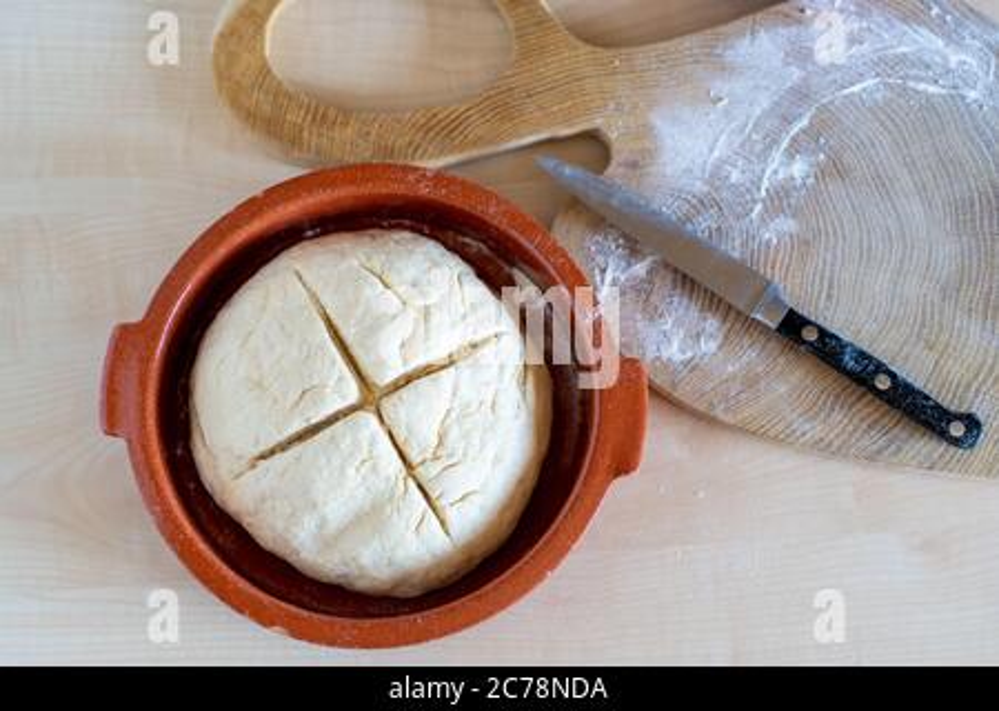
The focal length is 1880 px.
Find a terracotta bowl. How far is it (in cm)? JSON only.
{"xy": [223, 538], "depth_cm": 80.6}
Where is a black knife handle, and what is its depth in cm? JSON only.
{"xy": [880, 381], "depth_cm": 85.9}
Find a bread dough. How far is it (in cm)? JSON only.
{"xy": [369, 414], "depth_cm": 77.2}
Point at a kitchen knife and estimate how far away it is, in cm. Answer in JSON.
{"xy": [755, 296], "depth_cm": 85.6}
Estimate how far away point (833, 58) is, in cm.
89.8
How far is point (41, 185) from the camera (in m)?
0.88
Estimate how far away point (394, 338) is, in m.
0.78
